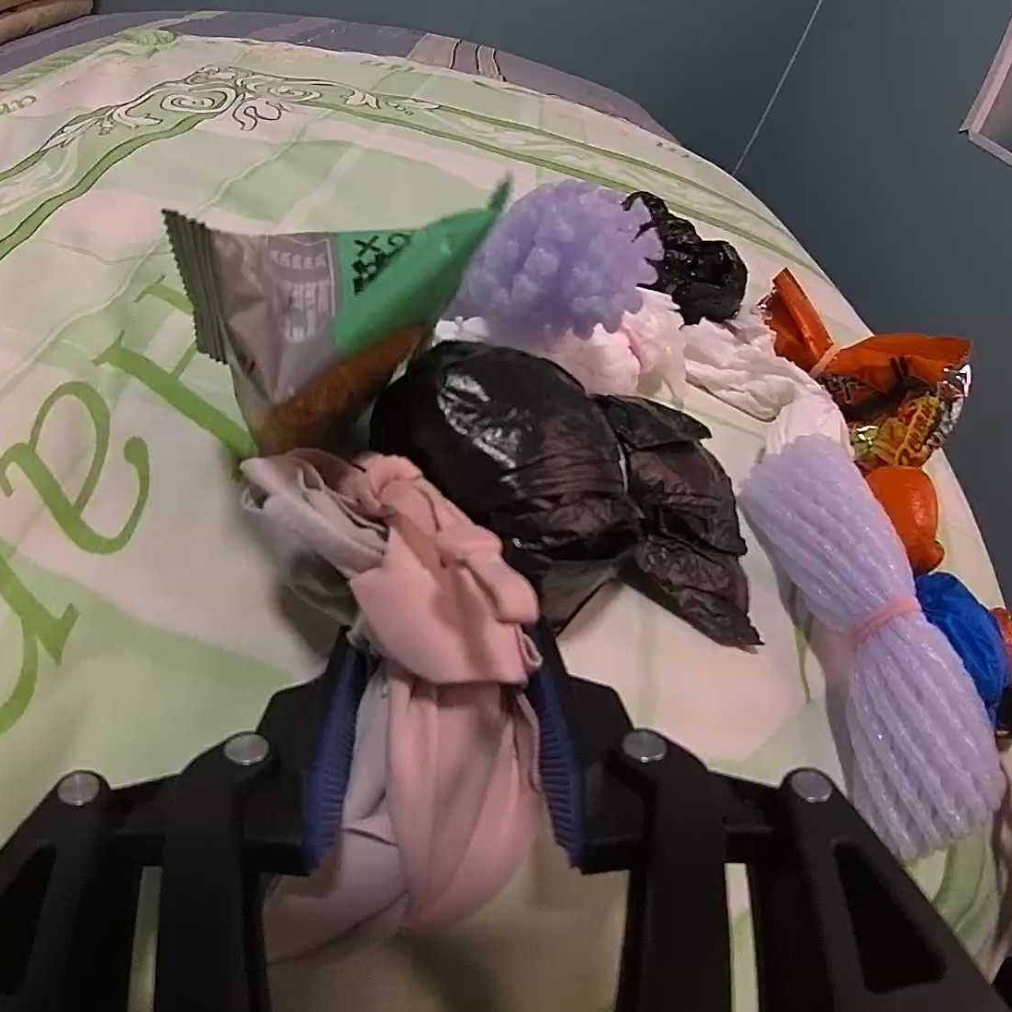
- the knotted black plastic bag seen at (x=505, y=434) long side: 63 millimetres.
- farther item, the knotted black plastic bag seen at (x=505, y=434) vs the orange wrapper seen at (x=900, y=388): The orange wrapper.
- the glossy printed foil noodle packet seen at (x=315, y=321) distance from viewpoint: 101 millimetres.
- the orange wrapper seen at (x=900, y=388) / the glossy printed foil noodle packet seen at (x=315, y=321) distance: 270 millimetres.
